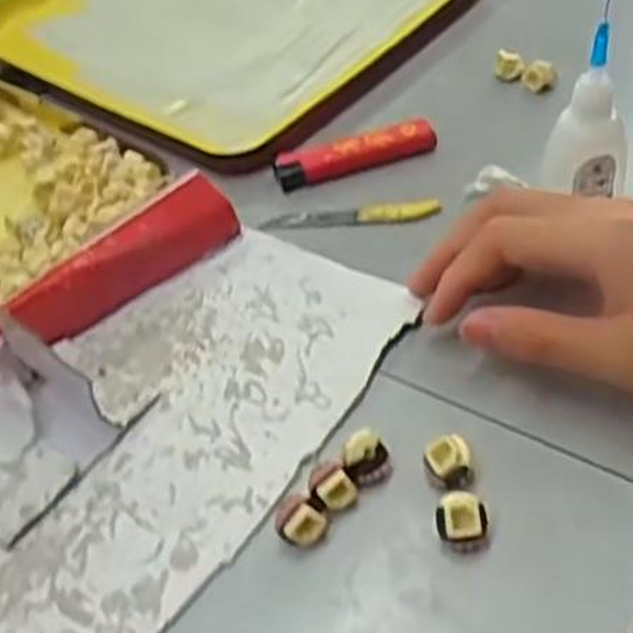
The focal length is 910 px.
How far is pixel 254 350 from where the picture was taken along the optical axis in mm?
360

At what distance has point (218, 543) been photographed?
304 mm

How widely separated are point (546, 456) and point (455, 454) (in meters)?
0.04

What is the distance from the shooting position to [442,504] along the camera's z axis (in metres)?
0.29

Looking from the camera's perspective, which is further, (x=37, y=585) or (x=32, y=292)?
(x=32, y=292)

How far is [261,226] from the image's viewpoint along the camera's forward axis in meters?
0.42

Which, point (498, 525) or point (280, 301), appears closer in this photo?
point (498, 525)

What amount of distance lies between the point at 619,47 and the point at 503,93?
37.9cm

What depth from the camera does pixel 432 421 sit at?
329 mm

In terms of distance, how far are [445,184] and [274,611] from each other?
8.85 inches

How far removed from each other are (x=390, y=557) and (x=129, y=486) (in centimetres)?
9.5

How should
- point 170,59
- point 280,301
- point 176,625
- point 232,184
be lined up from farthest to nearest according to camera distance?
point 170,59 > point 232,184 > point 280,301 > point 176,625

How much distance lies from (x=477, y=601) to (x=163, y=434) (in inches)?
4.99

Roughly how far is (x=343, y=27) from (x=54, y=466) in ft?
1.06

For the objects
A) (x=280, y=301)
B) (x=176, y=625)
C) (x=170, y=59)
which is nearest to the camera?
(x=176, y=625)

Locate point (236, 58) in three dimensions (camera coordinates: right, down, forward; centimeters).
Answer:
(-4.5, -14.6, 50.8)

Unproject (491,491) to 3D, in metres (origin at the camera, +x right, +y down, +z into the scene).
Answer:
(0.060, 0.060, 0.308)

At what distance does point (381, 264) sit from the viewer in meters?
0.38

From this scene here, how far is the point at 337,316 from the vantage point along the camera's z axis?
366 mm

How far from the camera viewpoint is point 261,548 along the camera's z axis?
11.91 inches

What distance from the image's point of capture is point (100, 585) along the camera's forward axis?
0.30m

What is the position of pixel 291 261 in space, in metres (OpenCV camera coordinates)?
(-0.011, -0.024, 0.390)

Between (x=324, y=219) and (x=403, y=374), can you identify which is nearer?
(x=403, y=374)
